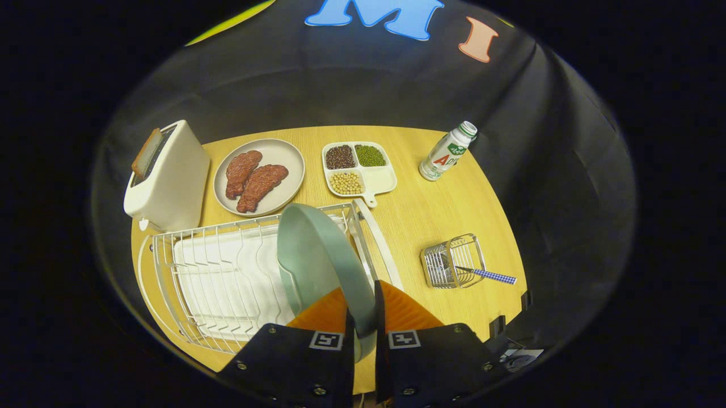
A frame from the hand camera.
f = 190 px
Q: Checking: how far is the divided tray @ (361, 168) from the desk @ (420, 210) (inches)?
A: 6.6 in.
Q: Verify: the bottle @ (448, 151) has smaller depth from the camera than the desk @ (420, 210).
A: Yes.
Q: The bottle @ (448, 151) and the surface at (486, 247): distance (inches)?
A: 11.8 in.
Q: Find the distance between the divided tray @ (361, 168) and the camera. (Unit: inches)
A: 15.3 in.
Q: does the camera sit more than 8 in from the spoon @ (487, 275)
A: Yes.
